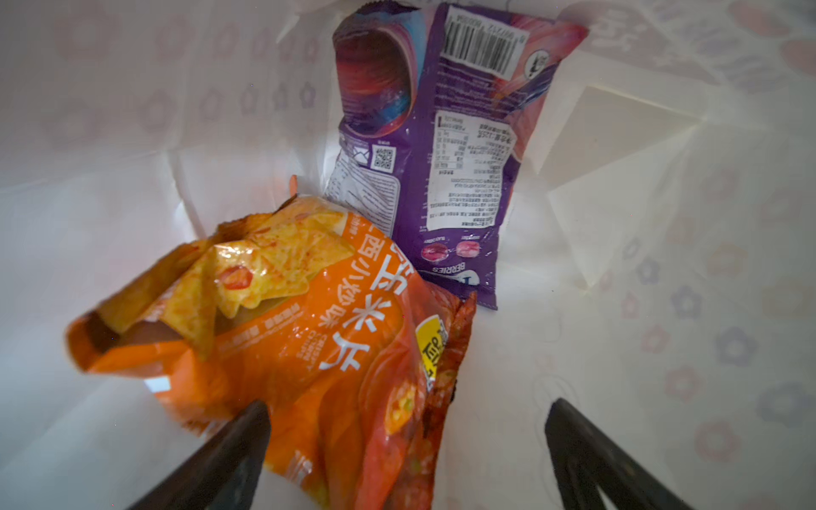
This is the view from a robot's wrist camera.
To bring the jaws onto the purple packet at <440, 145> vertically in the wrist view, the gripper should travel 6.4 centimetres up.
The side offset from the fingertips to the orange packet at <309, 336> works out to 4.2 centimetres to the left.
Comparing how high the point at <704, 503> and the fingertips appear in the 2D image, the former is lower.
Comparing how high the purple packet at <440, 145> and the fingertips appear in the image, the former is higher.
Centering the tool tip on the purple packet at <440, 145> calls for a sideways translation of 2.0 centimetres to the right.
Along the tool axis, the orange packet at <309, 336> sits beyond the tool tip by 3.3 centimetres.
